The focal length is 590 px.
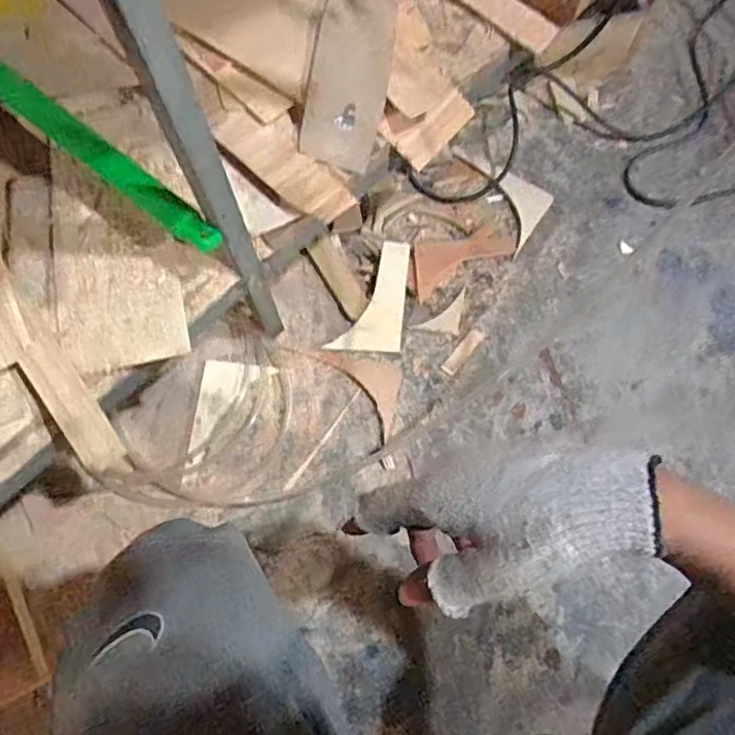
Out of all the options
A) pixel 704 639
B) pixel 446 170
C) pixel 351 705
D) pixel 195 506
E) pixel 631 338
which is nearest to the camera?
pixel 704 639

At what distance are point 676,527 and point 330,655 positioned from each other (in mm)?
454

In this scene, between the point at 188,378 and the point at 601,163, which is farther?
the point at 601,163

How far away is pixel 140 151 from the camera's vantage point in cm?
57.4

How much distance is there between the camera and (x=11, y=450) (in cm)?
50.6

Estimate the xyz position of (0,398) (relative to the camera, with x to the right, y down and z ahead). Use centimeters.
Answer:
(-31.1, 2.7, 49.8)

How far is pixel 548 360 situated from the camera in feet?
2.351

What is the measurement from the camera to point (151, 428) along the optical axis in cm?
69.3

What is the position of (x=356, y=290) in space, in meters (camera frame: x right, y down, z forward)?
(-0.014, -0.097, 0.745)

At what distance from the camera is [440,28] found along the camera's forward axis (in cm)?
64.1

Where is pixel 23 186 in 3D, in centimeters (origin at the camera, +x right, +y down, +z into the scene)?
(-33.4, -17.5, 57.0)

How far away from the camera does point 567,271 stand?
0.767m

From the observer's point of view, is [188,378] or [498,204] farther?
[498,204]

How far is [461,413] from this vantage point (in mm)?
703

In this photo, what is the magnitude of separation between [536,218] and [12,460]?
66.2 cm

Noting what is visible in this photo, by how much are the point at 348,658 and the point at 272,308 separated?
0.383 m

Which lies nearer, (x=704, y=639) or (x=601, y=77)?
(x=704, y=639)

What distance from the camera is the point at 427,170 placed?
32.17 inches

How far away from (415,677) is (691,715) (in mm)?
334

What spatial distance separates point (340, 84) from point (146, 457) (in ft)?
1.494

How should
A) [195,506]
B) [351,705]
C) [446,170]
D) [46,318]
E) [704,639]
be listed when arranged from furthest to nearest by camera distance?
[446,170] > [195,506] > [351,705] > [46,318] > [704,639]

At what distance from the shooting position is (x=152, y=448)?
681 millimetres

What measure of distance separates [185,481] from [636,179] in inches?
28.60
